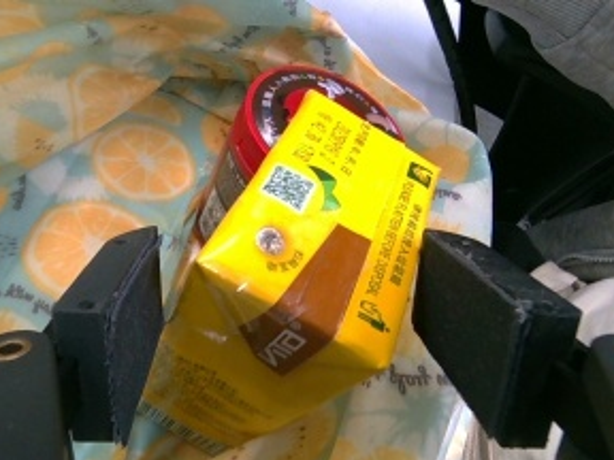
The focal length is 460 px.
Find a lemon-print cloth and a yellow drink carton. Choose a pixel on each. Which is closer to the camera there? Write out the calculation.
Lemon-print cloth: pixel (9, 122), depth ≈ 17.2 cm
Yellow drink carton: pixel (282, 329), depth ≈ 8.6 cm
Depths: 8.6 < 17.2
Closer: yellow drink carton
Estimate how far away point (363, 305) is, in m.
0.09
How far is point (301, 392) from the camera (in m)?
0.10
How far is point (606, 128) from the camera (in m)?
0.37
